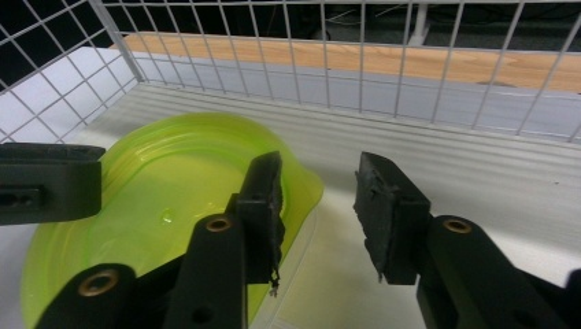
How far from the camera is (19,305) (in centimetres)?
18.0

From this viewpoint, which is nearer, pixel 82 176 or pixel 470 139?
pixel 82 176

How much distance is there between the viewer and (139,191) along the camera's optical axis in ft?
0.43

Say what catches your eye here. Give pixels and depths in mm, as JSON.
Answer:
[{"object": "lid", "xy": [158, 199], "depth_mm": 131}]

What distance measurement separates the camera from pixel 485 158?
18.1 centimetres

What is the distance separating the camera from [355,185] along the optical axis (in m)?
0.18

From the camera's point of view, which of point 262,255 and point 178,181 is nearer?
point 262,255

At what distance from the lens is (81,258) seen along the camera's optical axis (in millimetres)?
111

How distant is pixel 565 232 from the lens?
14.5cm

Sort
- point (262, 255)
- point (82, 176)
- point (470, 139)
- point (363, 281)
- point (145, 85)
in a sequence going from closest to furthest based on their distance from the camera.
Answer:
point (262, 255), point (82, 176), point (363, 281), point (470, 139), point (145, 85)

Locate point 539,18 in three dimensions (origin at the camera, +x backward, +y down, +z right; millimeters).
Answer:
(-1491, -733, 1255)

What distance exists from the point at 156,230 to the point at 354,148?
13.3cm

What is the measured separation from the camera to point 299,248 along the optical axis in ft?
0.53

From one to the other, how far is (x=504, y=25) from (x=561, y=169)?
173.3cm

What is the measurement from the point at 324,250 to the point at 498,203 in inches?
3.84

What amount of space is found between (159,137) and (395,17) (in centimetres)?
184.5

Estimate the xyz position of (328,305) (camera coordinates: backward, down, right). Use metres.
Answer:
(-0.140, 0.067, 0.018)

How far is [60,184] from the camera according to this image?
0.348 feet
